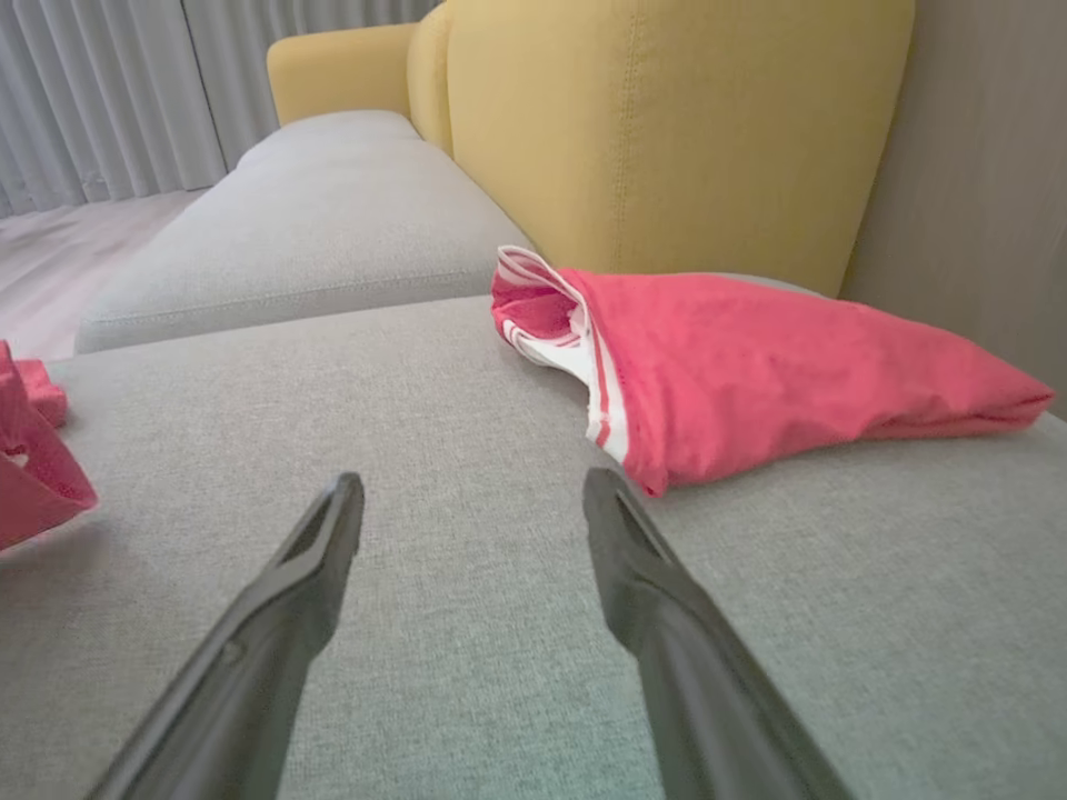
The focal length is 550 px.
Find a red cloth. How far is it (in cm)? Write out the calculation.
Location: (744, 373)
Endpoints: (560, 368), (1014, 429)
Size in the image = sqrt((1014 - 560)**2 + (429 - 368)**2) = 458 px
Physical size ~ 20.9 cm
Distance = focal length * physical size / size in the image = 550 * 20.9 / 458 = 25.1 cm
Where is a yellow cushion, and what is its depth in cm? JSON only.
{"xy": [669, 123], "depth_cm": 49.4}
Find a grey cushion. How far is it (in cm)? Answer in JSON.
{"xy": [348, 223], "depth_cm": 69.0}
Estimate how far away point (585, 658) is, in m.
0.169
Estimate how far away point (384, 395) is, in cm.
29.2
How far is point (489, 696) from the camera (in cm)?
16.2
